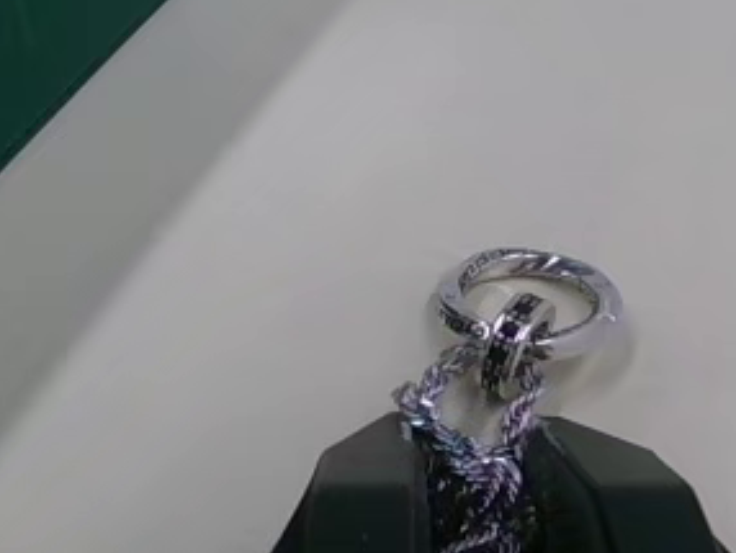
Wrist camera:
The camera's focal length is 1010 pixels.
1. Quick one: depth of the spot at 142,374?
0.114 m.
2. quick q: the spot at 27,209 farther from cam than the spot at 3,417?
Yep.
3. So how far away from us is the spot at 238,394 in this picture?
0.111 m.
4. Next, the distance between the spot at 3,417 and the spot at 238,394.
0.026 m.
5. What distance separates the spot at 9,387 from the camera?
0.115 m.
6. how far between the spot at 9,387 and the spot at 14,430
0.006 m.
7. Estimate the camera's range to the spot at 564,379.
0.107 m.
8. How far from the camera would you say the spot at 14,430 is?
0.111 m.
